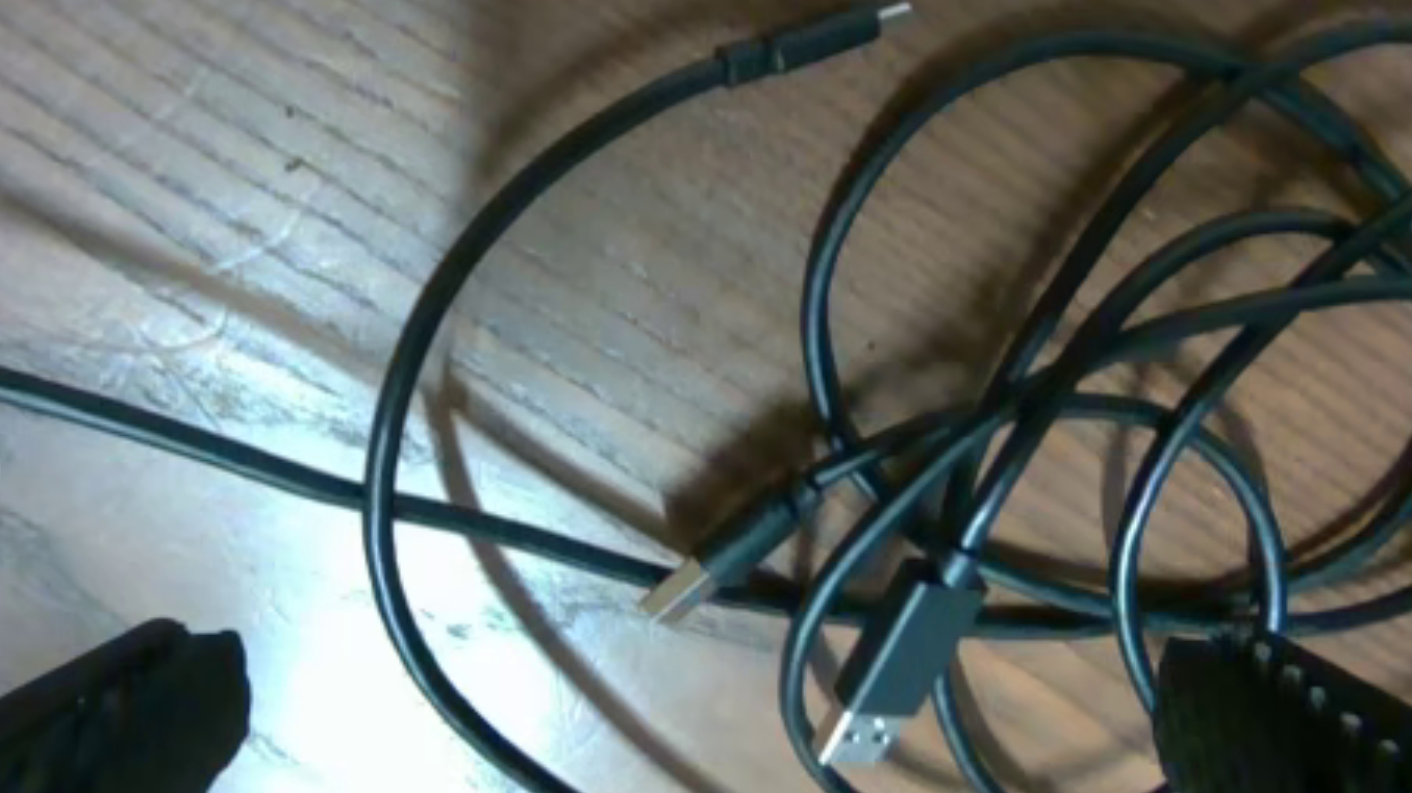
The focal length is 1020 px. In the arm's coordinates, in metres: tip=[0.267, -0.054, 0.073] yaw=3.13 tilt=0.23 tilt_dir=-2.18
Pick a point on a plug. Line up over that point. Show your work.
Plug: pixel (904, 650)
Spot straight below the gripper: (637, 395)
Offset right in the image ≈ 0.044 m
Offset up in the image ≈ -0.042 m
Image right, in the arm's axes = (cos(yaw), sin(yaw)) = (cos(3.13), sin(3.13)) = (-1.000, 0.012)
Image up, in the arm's axes = (-sin(yaw), cos(yaw)) = (-0.012, -1.000)
Move = offset right · image right + offset up · image up = 0.044 · (-1.000, 0.012) + (-0.042) · (-0.012, -1.000) = (-0.043, 0.043) m
Target = tip + move = (0.267, -0.054) + (-0.043, 0.043) = (0.224, -0.011) m
Length of the move = √((-0.043)² + 0.043²) = 0.061 m
Lined up before the move (within 0.02 m)? 0.061 ≥ 0.02, so no
